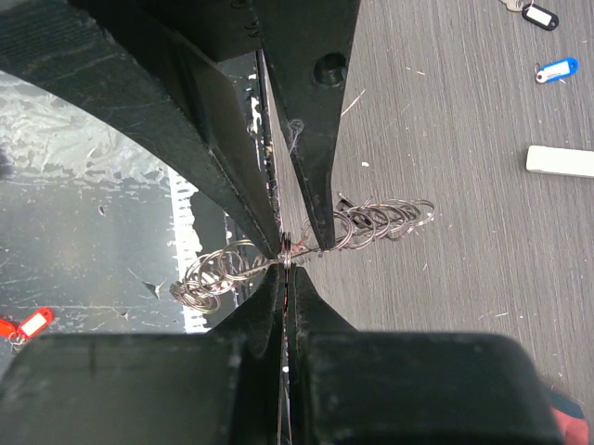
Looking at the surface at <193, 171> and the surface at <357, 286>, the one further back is the surface at <357, 286>.
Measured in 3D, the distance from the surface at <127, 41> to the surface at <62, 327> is 20.1 in.
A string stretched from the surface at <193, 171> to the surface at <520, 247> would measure 18.8 in.
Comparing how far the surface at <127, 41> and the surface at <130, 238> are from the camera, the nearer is the surface at <127, 41>.
